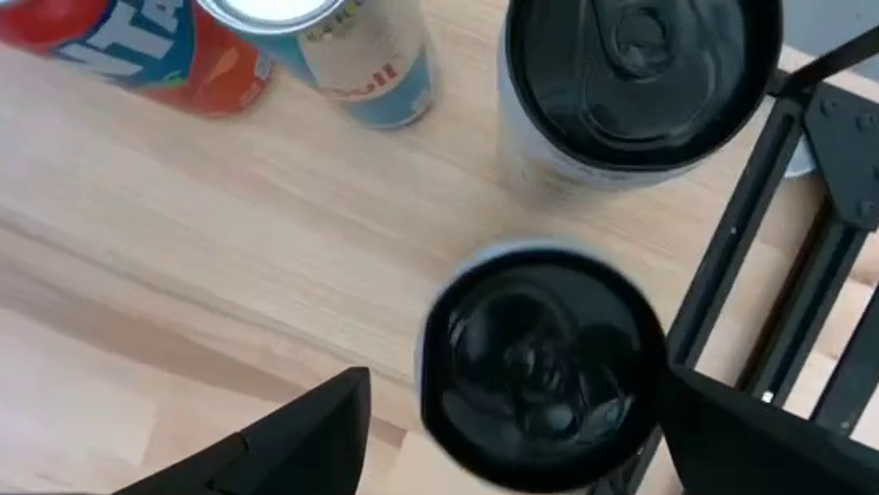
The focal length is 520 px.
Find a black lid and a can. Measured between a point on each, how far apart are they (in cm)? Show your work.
Black lid: at (643, 73), depth ≈ 10.5 cm
Can: at (351, 43), depth ≈ 15.0 cm
Offset in the image plane ≈ 7.5 cm
Depth offset = 15.0 − 10.5 = 4.5 cm
Straight-line distance = √(offset in the image plane² + depth offset²) = √(7.5² + 4.5²) = 8.7 cm
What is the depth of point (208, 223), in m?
0.273
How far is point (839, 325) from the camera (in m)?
0.293
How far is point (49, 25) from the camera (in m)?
0.157
